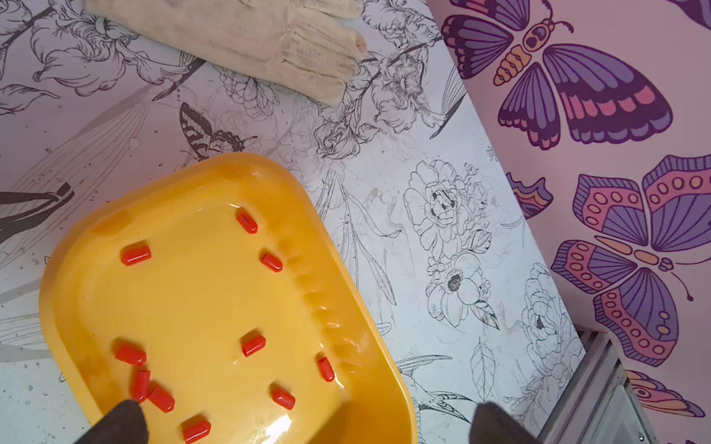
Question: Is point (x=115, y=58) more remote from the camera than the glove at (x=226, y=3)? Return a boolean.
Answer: false

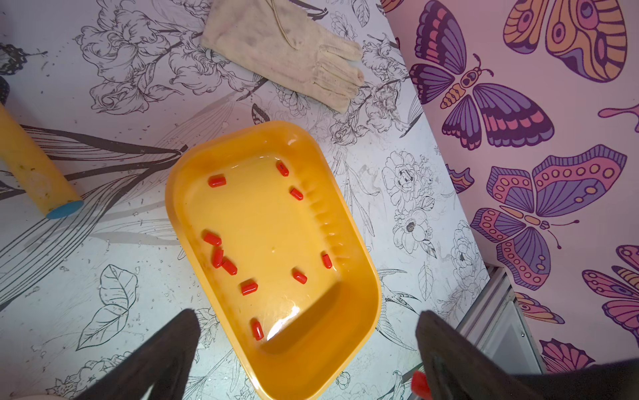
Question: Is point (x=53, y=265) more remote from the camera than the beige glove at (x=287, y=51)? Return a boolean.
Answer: false

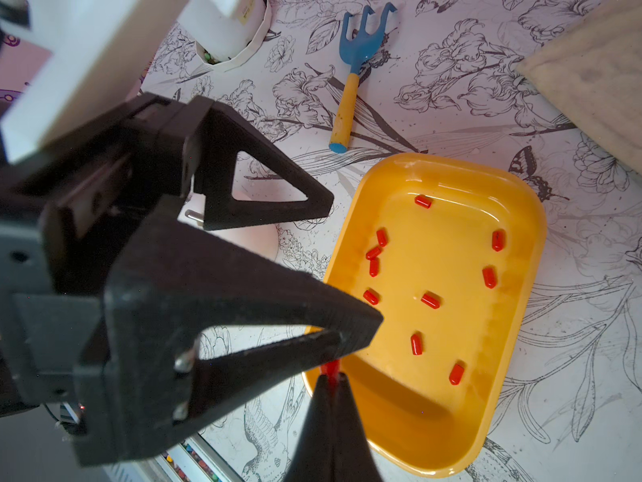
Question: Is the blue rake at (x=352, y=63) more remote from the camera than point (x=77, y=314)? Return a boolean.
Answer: true

